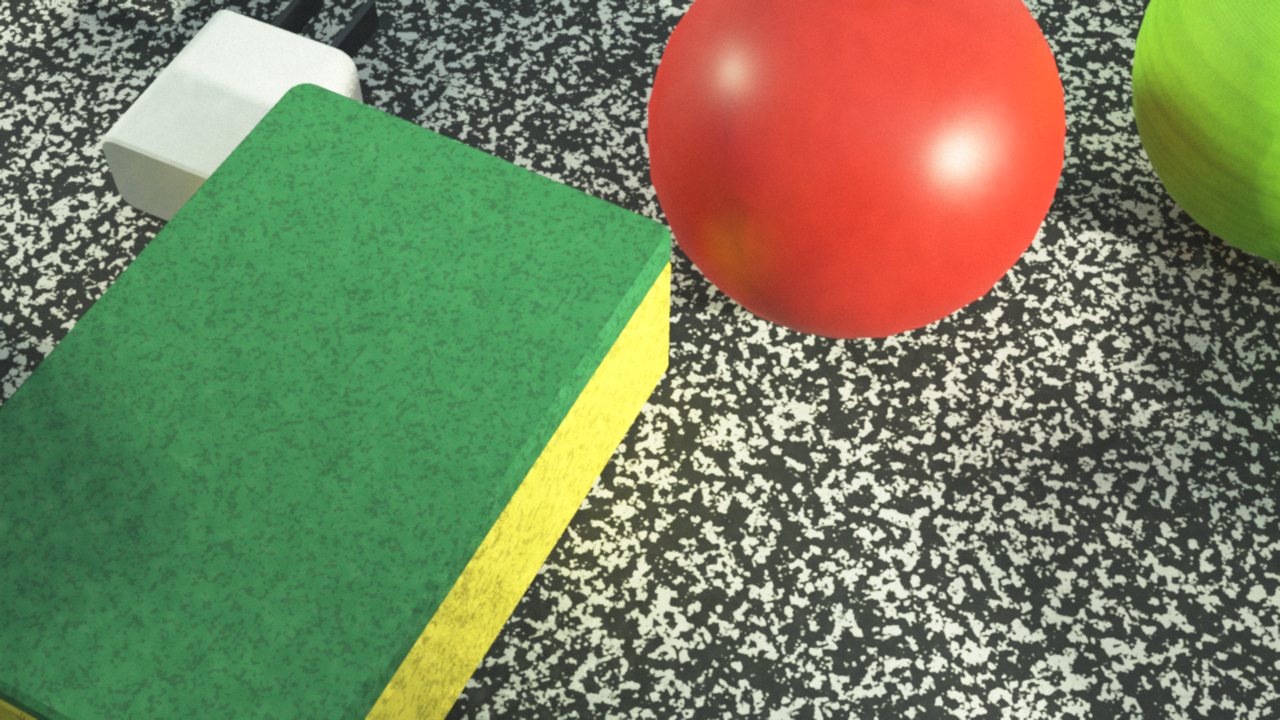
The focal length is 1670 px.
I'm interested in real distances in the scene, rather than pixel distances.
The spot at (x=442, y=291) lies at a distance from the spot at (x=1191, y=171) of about 4.8 in.
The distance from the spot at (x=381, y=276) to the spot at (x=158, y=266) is 1.3 in.
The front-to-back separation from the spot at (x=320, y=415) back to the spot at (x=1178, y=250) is 2.5 in.
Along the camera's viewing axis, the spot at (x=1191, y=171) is 10.6 in out.
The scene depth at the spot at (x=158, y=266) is 9.7 in.
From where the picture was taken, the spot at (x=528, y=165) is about 12.0 in away.
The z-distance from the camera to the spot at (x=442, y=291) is 9.6 in.
